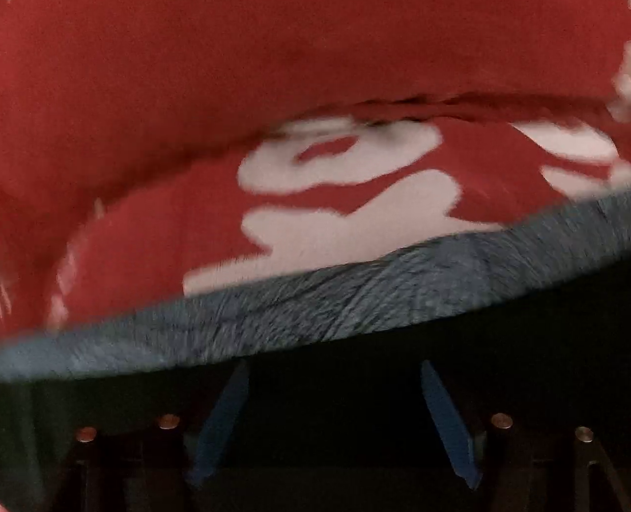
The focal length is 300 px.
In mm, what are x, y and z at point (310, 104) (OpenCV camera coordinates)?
(-4, -96, 175)

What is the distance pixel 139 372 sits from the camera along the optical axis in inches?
4.89

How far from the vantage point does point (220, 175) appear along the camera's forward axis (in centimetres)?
20.7

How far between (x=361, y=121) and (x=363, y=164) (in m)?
0.038

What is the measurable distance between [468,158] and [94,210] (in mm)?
311

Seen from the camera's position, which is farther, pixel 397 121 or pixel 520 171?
pixel 397 121

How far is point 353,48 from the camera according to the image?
0.132m

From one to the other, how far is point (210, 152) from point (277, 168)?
0.206ft

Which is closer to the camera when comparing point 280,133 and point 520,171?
point 520,171

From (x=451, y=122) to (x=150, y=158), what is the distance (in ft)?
0.703

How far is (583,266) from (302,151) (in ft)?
0.588

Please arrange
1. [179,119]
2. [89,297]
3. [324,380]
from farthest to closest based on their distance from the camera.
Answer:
[89,297] → [179,119] → [324,380]

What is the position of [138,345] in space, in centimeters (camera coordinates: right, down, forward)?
(-8.8, 4.2, 12.6)

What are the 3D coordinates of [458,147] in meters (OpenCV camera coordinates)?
(0.087, -0.069, 0.165)

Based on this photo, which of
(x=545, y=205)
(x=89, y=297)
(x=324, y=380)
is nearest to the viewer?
(x=324, y=380)

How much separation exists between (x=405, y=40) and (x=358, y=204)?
0.098 metres

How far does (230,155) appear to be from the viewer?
215 mm

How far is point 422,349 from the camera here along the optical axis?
0.105m

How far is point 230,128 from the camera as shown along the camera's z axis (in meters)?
0.187

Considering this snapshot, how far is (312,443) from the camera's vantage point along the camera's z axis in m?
0.095

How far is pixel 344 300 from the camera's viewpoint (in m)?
0.119

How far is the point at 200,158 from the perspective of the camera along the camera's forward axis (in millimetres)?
219
